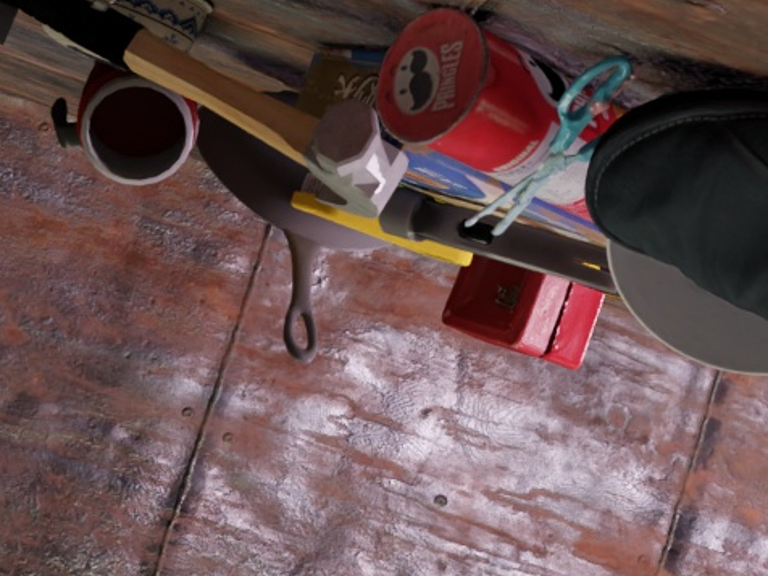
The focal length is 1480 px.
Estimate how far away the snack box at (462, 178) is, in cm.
99.3
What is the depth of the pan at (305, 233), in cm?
115.8
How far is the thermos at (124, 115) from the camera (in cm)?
111.3
